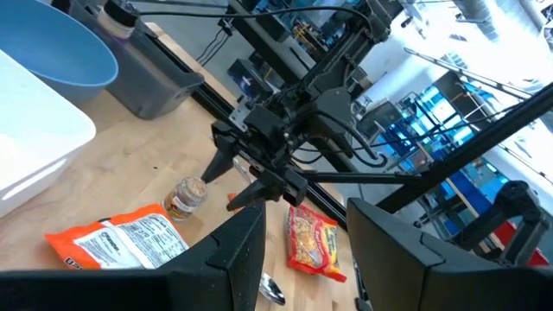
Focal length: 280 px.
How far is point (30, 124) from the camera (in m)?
0.279
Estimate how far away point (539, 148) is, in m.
4.036
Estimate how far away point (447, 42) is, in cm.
421.8
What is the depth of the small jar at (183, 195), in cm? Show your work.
Actual span ~ 3.9 cm
Edges: (175, 187), (196, 209)
Apparent span = sqrt((196 - 175)**2 + (209 - 187)**2) = 30 px
Depth = focal length * actual span / apparent span = 280 * 3.9 / 30 = 36.4 cm
